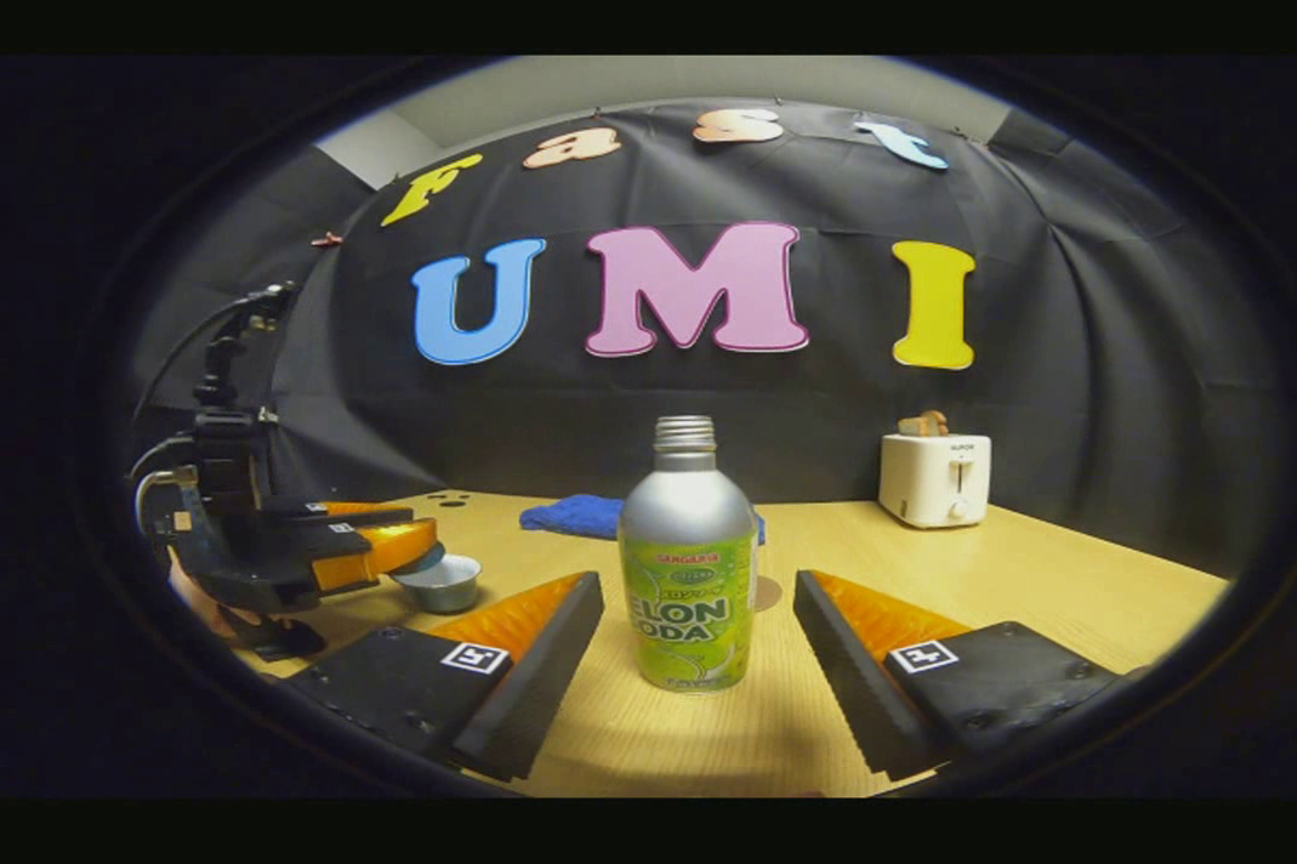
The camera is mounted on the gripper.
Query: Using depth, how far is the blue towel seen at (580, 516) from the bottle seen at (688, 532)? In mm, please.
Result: 422 millimeters
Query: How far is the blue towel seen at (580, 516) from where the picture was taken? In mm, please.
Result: 536 millimeters
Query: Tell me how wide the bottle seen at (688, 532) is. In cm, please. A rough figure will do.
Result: 6 centimeters
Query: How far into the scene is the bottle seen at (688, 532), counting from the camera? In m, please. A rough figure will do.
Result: 0.16 meters
